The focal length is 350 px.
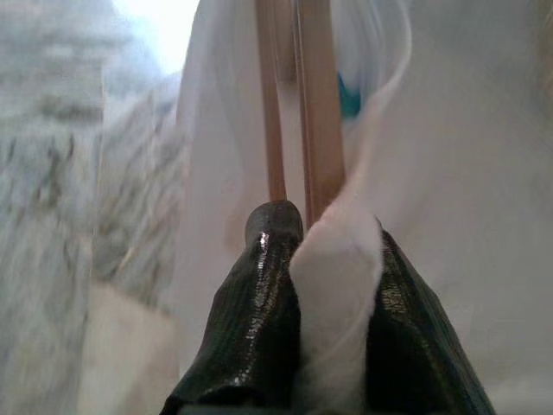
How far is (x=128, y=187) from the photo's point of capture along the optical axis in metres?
0.89

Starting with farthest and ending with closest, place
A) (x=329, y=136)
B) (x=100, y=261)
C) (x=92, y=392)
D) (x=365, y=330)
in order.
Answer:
(x=100, y=261), (x=92, y=392), (x=329, y=136), (x=365, y=330)

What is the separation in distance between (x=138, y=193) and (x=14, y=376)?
441 mm

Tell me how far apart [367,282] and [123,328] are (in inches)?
30.08

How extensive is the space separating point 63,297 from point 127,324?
14.7 centimetres

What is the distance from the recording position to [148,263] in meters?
0.79

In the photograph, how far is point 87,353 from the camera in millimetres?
672

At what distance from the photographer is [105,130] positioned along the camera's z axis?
977 mm

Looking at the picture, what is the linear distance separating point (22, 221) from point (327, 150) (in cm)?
93.0

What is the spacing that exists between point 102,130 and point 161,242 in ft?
1.31

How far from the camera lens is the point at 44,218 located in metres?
0.81

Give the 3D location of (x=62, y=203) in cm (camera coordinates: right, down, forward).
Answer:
(-51.6, 0.0, 83.5)

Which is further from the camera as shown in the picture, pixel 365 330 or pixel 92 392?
pixel 92 392

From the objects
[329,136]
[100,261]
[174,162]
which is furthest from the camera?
[174,162]

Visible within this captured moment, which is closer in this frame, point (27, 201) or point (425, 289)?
point (425, 289)

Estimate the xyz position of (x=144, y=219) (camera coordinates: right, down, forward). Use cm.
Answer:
(-32.1, 3.8, 84.5)

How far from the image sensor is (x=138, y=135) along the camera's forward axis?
984 millimetres

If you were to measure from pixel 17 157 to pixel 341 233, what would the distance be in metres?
1.07

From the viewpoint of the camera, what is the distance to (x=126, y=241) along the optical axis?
807mm

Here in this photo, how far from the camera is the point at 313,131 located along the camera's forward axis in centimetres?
8.5

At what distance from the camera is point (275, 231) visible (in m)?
0.07

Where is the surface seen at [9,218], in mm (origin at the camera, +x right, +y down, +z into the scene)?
(-614, 33, 794)
